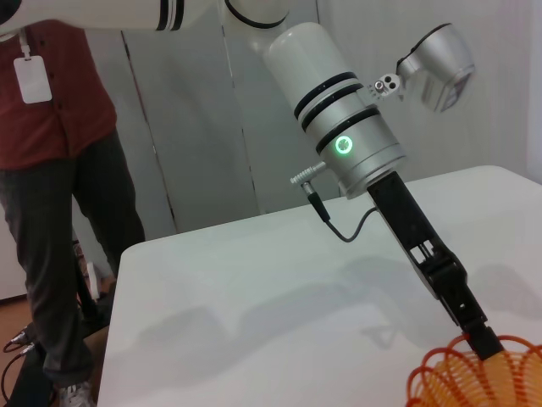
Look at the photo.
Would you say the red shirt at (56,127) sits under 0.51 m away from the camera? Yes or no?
no
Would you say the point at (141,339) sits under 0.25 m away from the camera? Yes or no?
no
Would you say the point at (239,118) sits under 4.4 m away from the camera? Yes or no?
yes
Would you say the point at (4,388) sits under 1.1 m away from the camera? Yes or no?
no
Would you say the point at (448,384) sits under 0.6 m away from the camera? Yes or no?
yes
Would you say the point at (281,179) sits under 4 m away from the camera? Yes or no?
yes
